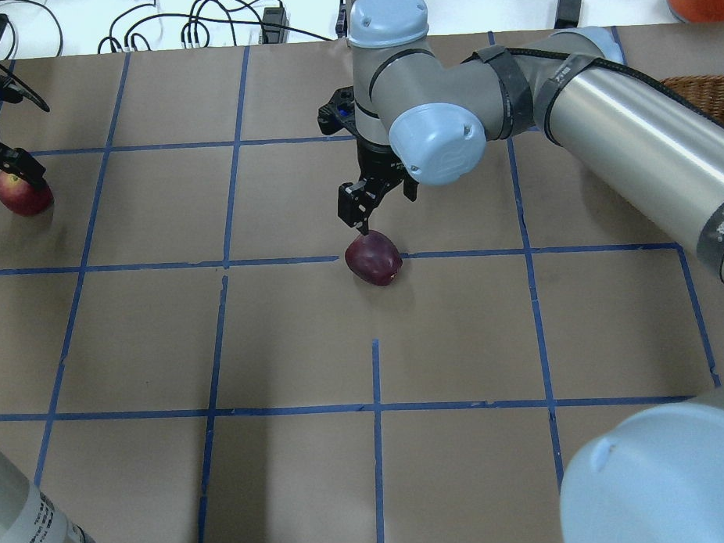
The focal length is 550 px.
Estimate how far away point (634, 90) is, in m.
0.415
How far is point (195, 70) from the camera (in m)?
1.079
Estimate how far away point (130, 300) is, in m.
0.875
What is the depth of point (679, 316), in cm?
82.0
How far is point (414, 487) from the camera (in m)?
0.739
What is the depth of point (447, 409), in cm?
77.6
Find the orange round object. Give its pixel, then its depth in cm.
(700, 3), 109.7 cm
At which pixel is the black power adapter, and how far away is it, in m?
(569, 3), 1.170 m
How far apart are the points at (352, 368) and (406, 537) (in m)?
0.236
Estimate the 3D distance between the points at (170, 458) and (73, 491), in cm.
13.9
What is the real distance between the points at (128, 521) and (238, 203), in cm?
50.8
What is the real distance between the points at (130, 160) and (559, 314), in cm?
78.4
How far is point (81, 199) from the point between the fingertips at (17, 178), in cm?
10.0
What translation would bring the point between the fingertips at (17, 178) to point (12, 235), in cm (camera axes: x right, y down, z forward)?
-3.2, 9.4, 3.7
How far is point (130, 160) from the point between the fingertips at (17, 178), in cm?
18.0
